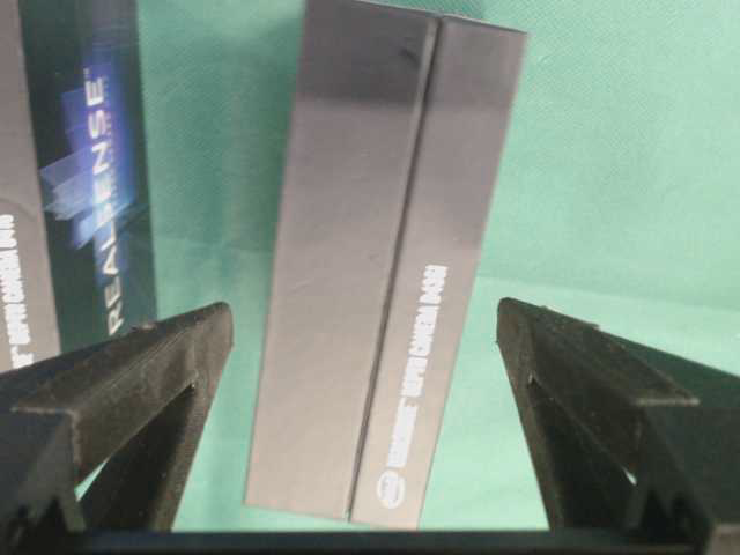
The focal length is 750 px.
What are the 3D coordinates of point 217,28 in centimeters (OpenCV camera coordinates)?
(-5.1, -9.0, 26.0)

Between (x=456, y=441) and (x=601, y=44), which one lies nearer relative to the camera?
(x=601, y=44)

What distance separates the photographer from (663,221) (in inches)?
11.01

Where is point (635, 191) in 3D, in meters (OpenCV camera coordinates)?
(0.099, -0.035, 0.276)

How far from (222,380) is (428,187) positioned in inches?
6.16

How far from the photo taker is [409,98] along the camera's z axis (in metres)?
0.178

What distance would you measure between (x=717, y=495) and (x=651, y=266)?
22.6 cm

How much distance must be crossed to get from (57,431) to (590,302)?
0.242 metres

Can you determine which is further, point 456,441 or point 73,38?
point 456,441

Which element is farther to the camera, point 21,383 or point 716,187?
point 716,187

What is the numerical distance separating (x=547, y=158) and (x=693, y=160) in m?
0.052

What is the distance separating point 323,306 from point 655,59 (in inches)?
6.07

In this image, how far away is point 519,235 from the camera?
284 millimetres

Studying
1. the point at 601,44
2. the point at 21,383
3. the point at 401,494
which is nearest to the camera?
the point at 21,383

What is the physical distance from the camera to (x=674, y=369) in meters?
0.102

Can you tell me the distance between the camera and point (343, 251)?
0.629 ft

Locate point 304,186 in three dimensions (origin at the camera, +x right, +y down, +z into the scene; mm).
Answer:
(-15, -25, 187)

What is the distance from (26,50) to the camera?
181 millimetres

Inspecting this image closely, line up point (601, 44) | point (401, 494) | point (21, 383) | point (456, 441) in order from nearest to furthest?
1. point (21, 383)
2. point (401, 494)
3. point (601, 44)
4. point (456, 441)

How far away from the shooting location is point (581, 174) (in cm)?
27.6

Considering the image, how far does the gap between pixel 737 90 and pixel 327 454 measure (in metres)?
0.190

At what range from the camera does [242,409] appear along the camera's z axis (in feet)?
1.026

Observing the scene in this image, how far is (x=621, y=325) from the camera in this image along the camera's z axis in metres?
0.294
